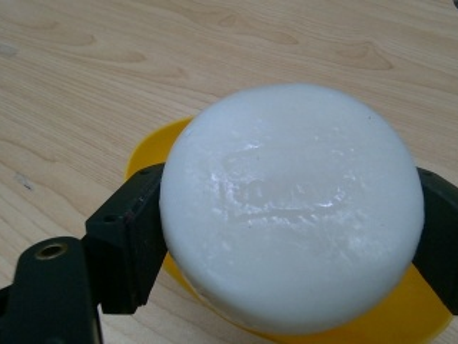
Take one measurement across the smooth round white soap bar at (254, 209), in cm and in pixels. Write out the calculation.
Real span ≈ 6.5 cm
Endpoints: (161, 209), (422, 209)
Apparent span = 422 − 161 = 261 px
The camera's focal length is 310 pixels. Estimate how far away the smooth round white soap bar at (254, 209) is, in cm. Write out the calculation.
Depth = focal length × real span / apparent span = 310 × 6.5 / 261 = 7.7 cm
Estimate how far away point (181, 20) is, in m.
0.244
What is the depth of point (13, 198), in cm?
18.7
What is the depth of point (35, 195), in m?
0.187
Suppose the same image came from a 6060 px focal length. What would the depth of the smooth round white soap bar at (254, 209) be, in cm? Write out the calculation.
Depth = focal length × real span / apparent span = 6060 × 6.5 / 261 = 150.9 cm
